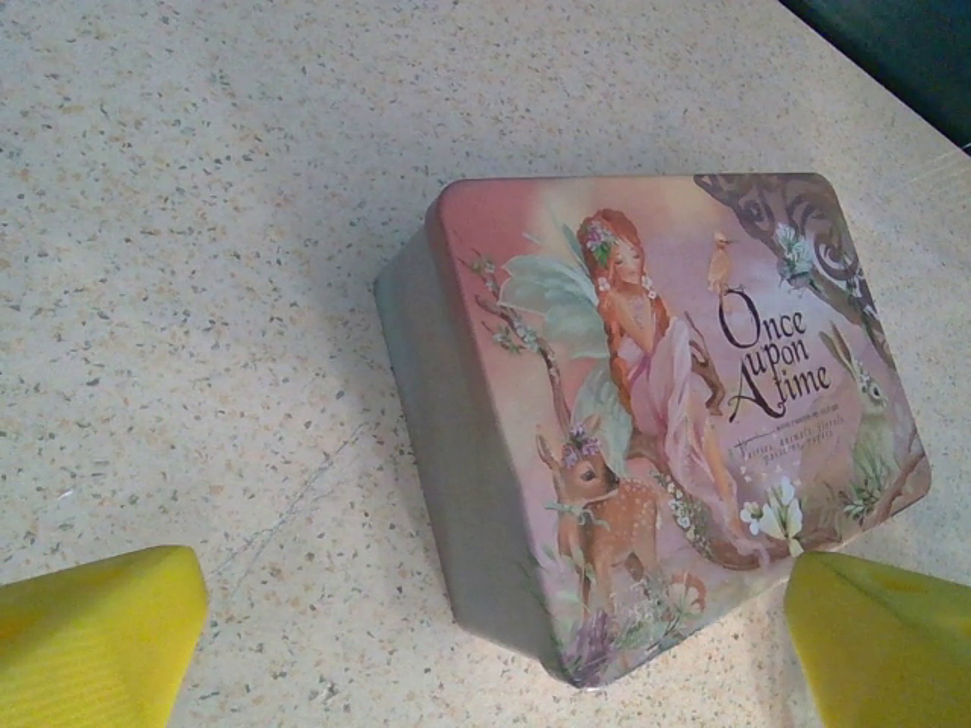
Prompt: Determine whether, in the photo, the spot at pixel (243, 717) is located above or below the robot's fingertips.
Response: below

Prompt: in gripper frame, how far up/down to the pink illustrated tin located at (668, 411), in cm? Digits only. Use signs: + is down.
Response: 4.8

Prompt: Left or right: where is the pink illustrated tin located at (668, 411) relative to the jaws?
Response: right

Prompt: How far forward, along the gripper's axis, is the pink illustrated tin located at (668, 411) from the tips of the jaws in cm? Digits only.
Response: 12.9

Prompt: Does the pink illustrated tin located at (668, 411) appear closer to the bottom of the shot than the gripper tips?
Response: no

